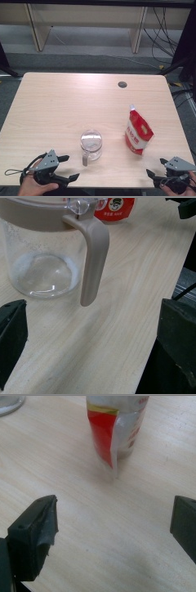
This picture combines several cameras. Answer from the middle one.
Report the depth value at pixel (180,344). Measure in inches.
The camera is 3.2in from pixel (180,344).
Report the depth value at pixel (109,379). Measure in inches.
The camera is 5.5in from pixel (109,379).
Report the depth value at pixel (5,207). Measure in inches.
The camera is 4.5in from pixel (5,207).
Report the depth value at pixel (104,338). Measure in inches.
The camera is 6.4in from pixel (104,338).
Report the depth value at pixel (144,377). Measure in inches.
The camera is 6.3in from pixel (144,377).
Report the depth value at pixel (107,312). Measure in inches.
The camera is 7.2in from pixel (107,312).
